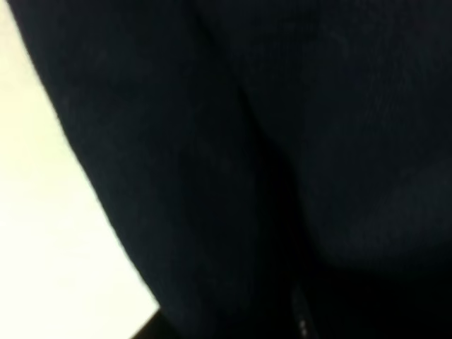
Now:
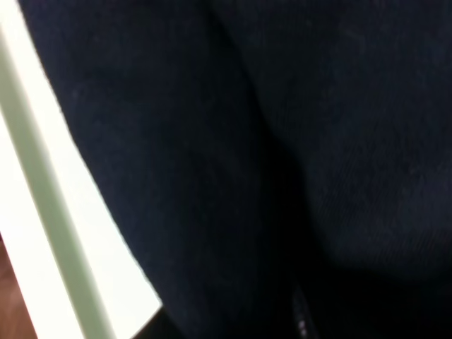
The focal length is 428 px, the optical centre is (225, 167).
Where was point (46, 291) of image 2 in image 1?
out of view
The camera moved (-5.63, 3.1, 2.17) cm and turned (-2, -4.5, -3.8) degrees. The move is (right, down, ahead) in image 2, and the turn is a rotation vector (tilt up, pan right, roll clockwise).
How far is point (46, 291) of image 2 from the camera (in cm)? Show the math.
In image 1: out of view, so can't triangulate
Estimated depth ≈ 21.1 cm
